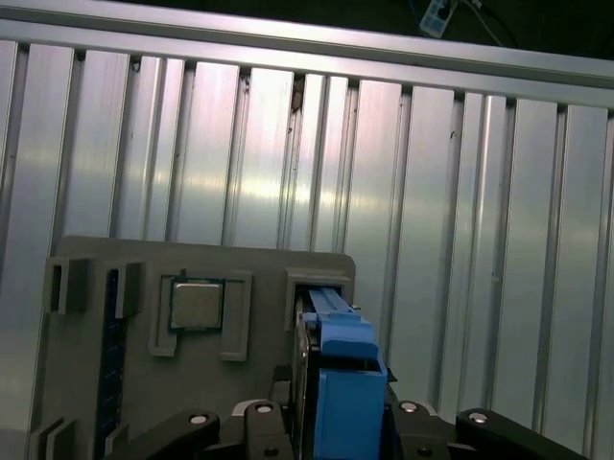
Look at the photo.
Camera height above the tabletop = 0.27 metres
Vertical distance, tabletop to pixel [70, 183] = 0.00 metres
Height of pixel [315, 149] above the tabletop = 0.00 metres
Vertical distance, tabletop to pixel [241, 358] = 0.02 metres
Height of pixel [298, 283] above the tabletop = 0.04 metres
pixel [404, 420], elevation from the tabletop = 0.17 metres
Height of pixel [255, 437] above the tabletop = 0.18 metres
